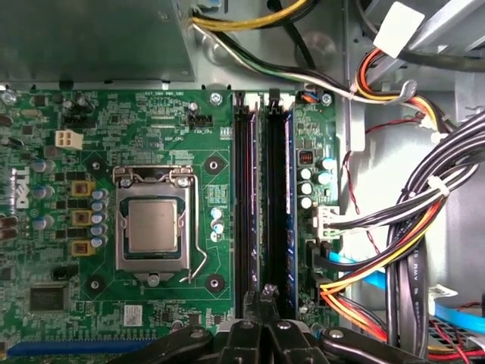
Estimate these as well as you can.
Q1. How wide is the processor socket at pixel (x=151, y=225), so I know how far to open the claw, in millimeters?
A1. 31 millimeters

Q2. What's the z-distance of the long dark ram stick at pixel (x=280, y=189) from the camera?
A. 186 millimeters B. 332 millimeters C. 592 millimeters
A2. A. 186 millimeters

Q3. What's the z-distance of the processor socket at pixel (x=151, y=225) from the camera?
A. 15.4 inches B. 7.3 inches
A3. B. 7.3 inches

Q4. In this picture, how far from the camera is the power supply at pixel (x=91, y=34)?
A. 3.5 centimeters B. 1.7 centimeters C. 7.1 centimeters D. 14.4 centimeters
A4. D. 14.4 centimeters

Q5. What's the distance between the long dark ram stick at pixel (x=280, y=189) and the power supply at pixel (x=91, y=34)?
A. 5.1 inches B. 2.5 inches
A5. A. 5.1 inches

